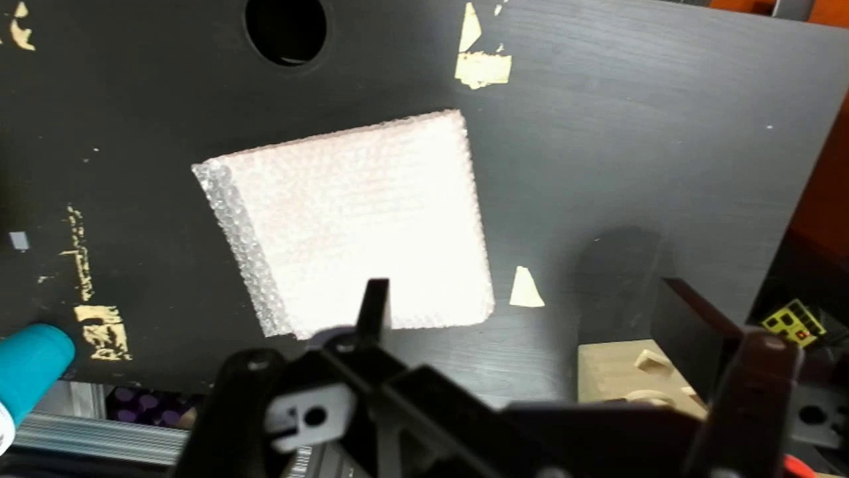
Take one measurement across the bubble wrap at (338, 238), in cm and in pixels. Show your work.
Actual size ≈ 26.6 cm
Edges: (235, 257), (480, 213)
Size in pixels = √((480 - 235)² + (257 - 213)²) = 249 px
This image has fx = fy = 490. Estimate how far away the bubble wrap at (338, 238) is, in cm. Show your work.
Depth = focal length × actual size / size in pixels = 490 × 26.6 / 249 = 52.3 cm
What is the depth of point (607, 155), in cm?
49.0
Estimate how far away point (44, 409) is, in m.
0.589
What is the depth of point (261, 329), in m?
0.568
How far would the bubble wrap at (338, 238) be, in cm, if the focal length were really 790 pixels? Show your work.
Depth = focal length × actual size / size in pixels = 790 × 26.6 / 249 = 84.4 cm
